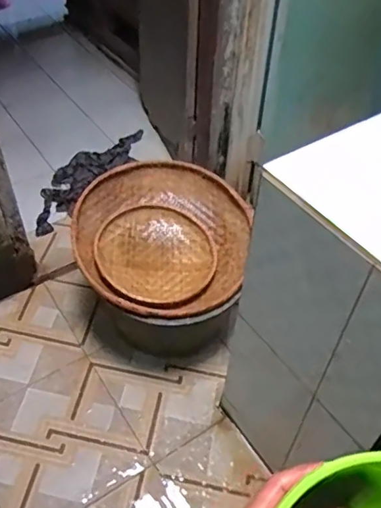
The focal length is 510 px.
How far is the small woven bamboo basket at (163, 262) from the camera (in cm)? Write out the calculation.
Endpoints: (92, 255), (217, 255)
Real size: about 39.5 cm
Apparent size = 217 - 92 = 125 px
Depth = focal length * real size / apparent size = 510 * 39.5 / 125 = 161.2 cm
